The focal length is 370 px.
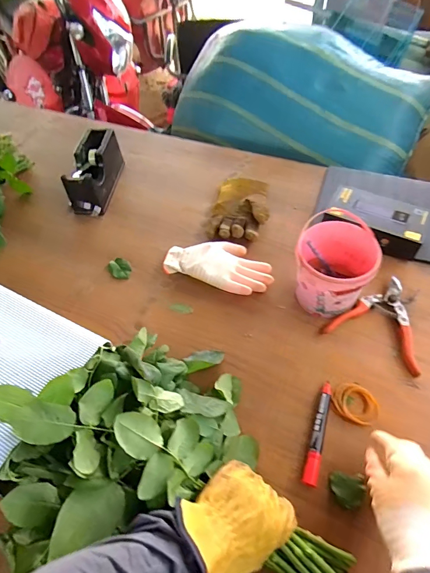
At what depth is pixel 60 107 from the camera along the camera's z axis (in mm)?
1837

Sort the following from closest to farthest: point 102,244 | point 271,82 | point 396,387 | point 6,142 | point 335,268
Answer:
point 396,387 < point 335,268 < point 102,244 < point 6,142 < point 271,82

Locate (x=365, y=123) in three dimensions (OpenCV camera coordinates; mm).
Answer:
(426, -463, 1043)

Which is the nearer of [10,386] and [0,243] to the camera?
[10,386]

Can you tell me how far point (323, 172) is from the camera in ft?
2.973

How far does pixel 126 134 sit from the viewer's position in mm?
922

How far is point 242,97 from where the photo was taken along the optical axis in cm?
112.1

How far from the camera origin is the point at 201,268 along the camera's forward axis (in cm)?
71.7

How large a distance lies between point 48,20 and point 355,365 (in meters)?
1.990

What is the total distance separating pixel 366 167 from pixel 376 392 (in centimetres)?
73.8

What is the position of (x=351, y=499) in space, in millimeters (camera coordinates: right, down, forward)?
(184, 288, 496)

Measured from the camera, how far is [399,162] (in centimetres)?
103.4

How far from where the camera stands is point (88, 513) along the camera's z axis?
1.294 feet

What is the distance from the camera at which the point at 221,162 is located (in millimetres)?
970

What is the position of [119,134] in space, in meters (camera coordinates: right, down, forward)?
(-0.240, -0.382, 0.923)

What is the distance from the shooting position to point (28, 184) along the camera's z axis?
960 mm

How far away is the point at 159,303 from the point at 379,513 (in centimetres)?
46.6

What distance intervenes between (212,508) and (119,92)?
76.76 inches

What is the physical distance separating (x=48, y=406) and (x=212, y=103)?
39.89 inches

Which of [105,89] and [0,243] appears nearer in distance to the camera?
[0,243]

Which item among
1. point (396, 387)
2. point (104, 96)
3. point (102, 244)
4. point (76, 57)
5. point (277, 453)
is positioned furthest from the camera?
point (104, 96)

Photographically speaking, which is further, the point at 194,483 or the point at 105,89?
the point at 105,89

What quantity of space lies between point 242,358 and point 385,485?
27.6 centimetres
